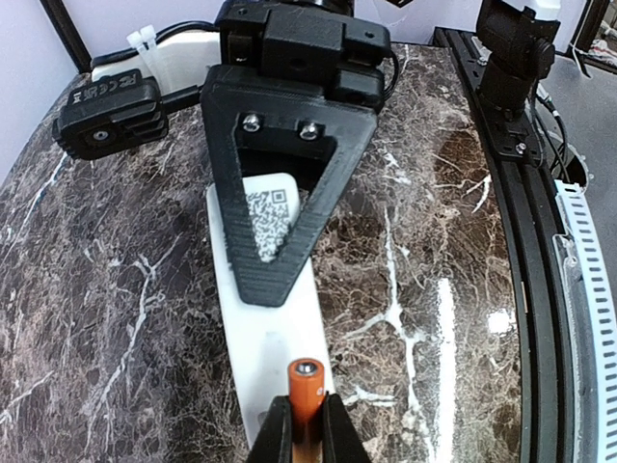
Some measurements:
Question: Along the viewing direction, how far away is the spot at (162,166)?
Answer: That's 13.9 inches.

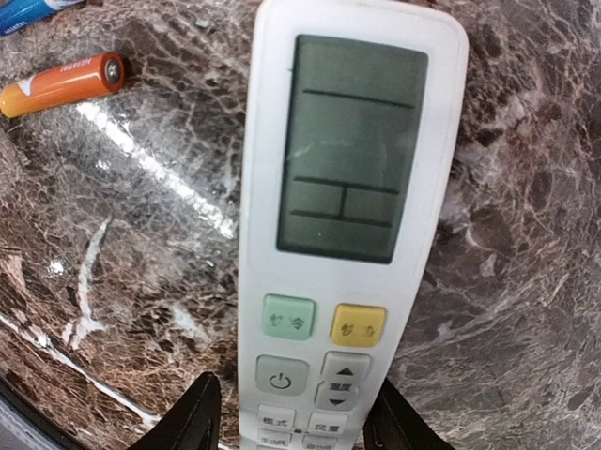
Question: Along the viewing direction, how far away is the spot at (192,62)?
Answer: That's 2.5 inches.

